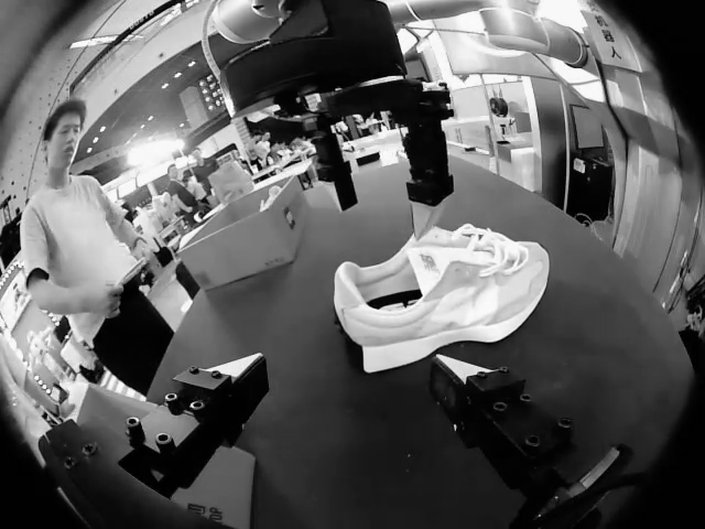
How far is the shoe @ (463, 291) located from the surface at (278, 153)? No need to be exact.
4.56 meters
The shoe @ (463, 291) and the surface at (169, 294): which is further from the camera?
The surface at (169, 294)
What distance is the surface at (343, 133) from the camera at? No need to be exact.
4.30 meters
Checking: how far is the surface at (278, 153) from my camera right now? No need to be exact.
3.89 meters
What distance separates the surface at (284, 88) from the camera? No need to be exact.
0.08 meters
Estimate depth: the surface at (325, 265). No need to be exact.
0.47 meters
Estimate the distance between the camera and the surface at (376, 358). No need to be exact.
0.24 meters
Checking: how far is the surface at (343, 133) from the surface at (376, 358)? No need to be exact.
5.03 meters
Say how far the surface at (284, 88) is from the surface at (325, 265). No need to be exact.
0.40 meters
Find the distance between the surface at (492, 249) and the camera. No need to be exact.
0.22 meters
